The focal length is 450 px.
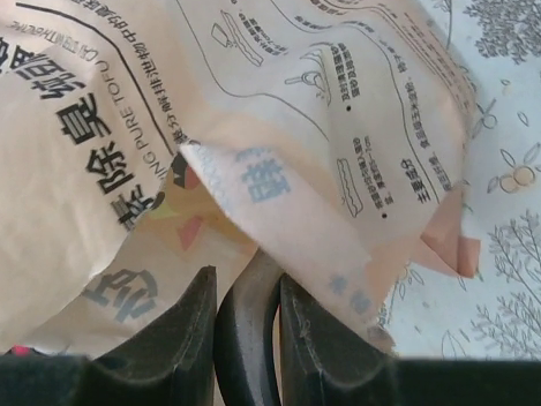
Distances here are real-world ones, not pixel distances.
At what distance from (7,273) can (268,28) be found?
116 millimetres

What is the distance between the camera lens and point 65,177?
0.349ft

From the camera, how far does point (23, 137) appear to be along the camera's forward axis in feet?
0.339

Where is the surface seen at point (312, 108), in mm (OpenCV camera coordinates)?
(13, -29, 140)

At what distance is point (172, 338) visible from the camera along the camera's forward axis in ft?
0.279

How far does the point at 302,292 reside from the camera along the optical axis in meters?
0.116

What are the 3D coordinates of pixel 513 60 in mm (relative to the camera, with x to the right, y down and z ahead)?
(115, -67, 218)

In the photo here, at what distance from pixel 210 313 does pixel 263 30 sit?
0.346 feet

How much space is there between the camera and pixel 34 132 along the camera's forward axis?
4.10 inches

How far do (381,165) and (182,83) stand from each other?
2.85 inches

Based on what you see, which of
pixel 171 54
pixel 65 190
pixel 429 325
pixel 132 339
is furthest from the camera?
pixel 429 325

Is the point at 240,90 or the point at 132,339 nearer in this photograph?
the point at 132,339

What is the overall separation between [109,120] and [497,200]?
200mm

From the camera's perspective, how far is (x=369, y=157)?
15.7cm

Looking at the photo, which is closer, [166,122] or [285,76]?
[166,122]

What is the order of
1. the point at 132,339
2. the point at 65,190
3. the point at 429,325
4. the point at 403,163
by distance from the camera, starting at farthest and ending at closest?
the point at 429,325 > the point at 403,163 > the point at 65,190 > the point at 132,339

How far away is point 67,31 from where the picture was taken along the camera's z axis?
0.403 feet

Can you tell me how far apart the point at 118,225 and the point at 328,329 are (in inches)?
2.26

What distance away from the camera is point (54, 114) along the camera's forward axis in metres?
0.107

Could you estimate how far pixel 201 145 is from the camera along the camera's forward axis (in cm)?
12.1

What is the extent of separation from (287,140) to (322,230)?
29 millimetres

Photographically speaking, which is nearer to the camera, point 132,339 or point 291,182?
point 132,339

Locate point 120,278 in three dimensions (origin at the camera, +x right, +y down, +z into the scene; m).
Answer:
(-0.058, 0.029, 0.172)
